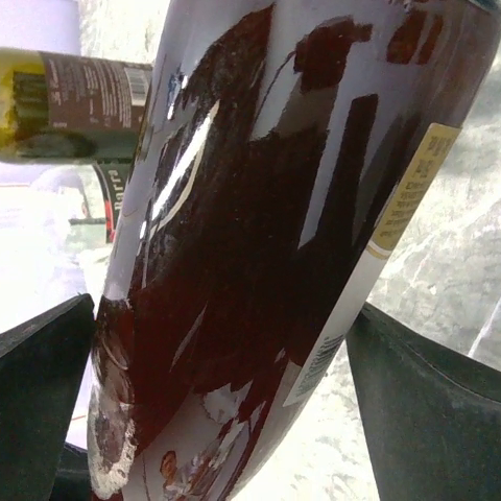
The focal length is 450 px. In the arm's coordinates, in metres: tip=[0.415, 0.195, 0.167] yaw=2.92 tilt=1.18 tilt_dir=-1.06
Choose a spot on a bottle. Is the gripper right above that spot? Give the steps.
Bottle: at (310, 98)
Spot straight below the gripper: (479, 268)
Error right in the image ≈ 0.066 m (measured parallel to the ground, though from here the point appears left of the landing spot)
Error up in the image ≈ 0.052 m
Image right, in the arm's axes = (cos(yaw), sin(yaw)) = (cos(2.92), sin(2.92)) = (-0.976, 0.220)
Image up, in the arm's axes = (-sin(yaw), cos(yaw)) = (-0.220, -0.976)
Move = error right * image right + error up * image up = 0.066 * (-0.976, 0.220) + 0.052 * (-0.220, -0.976) = (-0.076, -0.036) m
Target = tip + move = (0.415, 0.195) + (-0.076, -0.036) = (0.339, 0.159) m
Distance to move = sqrt((-0.076)^2 + (-0.036)^2) = 0.084 m
Lined up (within 0.02 m)? 0.084 >= 0.02, so no
